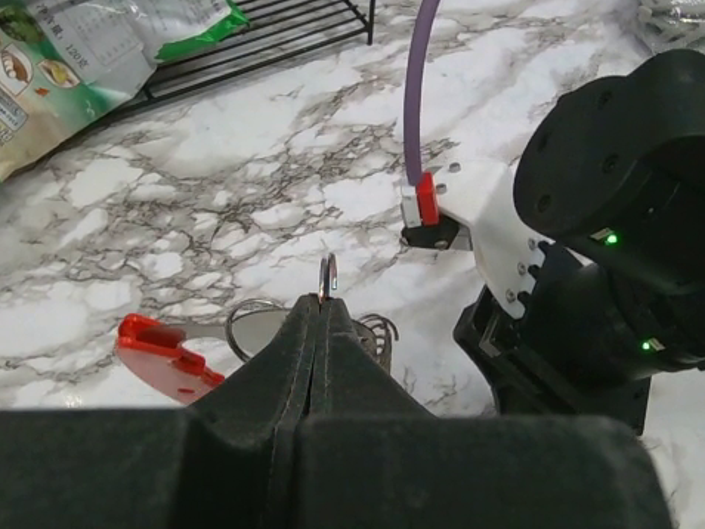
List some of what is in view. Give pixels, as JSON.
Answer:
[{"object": "keyring", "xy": [166, 352]}]

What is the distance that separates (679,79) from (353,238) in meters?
0.294

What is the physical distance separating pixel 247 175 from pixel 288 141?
0.048 metres

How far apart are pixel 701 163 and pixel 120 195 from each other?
1.320 ft

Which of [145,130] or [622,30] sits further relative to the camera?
[622,30]

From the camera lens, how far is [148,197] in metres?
0.449

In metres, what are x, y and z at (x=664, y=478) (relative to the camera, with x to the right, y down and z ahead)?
(0.196, 0.134, 0.369)

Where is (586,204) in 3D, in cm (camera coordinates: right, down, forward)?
(7.1, -1.8, 17.5)

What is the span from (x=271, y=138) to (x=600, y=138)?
0.343 metres

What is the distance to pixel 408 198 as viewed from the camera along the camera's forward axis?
0.897 ft

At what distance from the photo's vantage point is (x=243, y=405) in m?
0.081

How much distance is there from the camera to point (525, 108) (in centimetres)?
51.4

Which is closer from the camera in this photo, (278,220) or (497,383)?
(497,383)

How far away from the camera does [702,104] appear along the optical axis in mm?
159

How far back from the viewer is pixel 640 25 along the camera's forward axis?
54.4 centimetres

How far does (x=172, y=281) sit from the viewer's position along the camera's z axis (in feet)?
1.366

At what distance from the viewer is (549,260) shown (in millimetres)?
284

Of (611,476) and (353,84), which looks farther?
(353,84)
